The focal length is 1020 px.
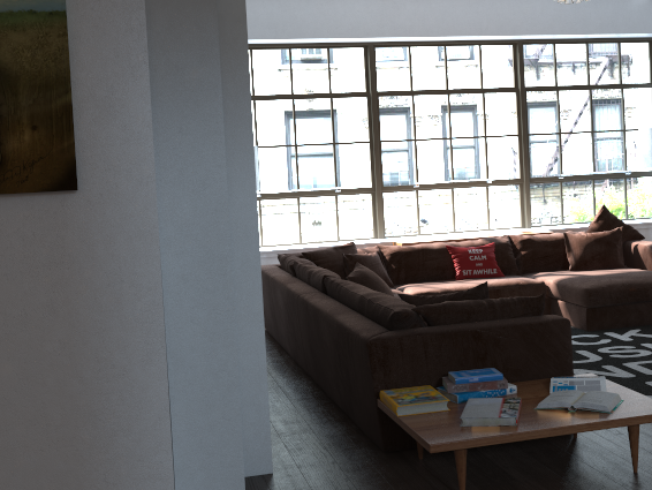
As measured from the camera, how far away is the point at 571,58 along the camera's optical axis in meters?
10.4

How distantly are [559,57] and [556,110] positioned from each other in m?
0.56

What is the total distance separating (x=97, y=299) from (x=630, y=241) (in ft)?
23.5

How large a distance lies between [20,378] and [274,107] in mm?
7400

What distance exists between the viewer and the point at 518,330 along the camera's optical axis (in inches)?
195

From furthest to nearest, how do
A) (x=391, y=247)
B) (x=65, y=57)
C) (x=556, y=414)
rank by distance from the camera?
(x=391, y=247)
(x=556, y=414)
(x=65, y=57)

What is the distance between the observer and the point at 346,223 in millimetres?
10035

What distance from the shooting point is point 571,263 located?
347 inches

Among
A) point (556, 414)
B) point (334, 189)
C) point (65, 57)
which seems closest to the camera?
point (65, 57)

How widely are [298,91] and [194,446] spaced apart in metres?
6.32

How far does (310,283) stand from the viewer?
285 inches

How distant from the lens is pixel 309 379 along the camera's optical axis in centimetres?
667

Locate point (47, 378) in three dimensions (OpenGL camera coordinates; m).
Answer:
(-0.67, -0.32, -2.60)

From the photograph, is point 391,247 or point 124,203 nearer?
point 124,203

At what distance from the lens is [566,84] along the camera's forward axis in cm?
1039

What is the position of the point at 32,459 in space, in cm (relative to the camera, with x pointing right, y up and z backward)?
(-71, -52, -260)

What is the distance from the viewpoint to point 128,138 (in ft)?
8.51

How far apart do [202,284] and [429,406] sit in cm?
119

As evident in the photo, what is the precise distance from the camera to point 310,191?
9908mm

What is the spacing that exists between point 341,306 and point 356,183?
415 cm

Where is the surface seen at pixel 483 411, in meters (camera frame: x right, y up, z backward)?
(0.66, -0.70, -4.28)

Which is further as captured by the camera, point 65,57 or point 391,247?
point 391,247

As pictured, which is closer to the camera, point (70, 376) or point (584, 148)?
point (70, 376)
